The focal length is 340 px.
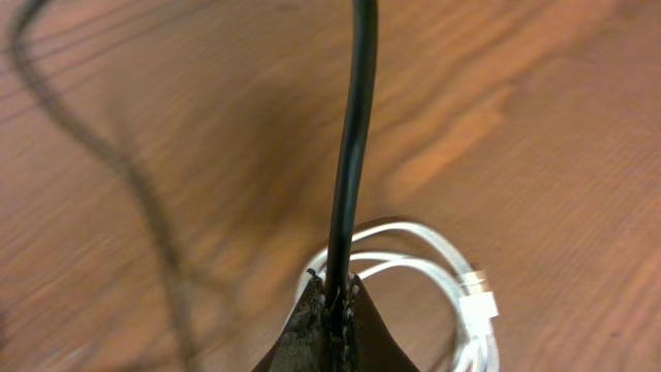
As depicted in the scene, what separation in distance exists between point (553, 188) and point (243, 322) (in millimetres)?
204

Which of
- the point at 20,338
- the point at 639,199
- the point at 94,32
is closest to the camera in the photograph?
the point at 20,338

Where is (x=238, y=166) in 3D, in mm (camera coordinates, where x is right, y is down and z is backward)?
(-56, -11, -210)

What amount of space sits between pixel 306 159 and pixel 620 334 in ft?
0.674

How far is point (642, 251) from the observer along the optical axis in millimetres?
199

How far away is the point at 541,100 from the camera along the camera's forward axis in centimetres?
22.5

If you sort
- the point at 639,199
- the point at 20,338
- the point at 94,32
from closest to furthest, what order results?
the point at 20,338, the point at 639,199, the point at 94,32

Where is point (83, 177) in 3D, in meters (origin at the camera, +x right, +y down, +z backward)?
(-0.152, -0.005, -0.207)

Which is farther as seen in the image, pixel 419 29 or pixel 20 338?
pixel 419 29

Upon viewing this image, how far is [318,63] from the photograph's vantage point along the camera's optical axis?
0.230m

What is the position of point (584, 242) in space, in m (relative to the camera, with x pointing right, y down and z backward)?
(0.155, 0.035, -0.200)

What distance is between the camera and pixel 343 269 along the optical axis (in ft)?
0.303

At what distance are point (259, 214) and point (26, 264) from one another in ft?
0.450

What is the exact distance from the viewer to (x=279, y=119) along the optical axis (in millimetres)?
219

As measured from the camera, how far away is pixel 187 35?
9.24 inches

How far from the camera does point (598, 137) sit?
0.717ft

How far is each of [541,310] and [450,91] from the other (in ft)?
0.475

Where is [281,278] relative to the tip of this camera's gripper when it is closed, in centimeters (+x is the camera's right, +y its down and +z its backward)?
(-2.6, 1.9, -9.8)

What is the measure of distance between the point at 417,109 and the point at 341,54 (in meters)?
0.065

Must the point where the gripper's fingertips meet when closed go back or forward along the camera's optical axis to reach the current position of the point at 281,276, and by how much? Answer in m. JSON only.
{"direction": "forward", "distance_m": 0.098}

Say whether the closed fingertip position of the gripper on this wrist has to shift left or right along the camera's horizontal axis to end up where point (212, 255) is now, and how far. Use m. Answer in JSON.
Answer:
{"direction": "left", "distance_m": 0.067}

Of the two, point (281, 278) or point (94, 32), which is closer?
point (281, 278)

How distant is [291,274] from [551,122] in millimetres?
195

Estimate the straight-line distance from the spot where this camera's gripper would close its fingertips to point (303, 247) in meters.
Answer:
0.103

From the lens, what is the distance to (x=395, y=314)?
18.8 cm

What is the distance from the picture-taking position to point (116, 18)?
238 millimetres

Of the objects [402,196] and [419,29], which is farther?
[419,29]
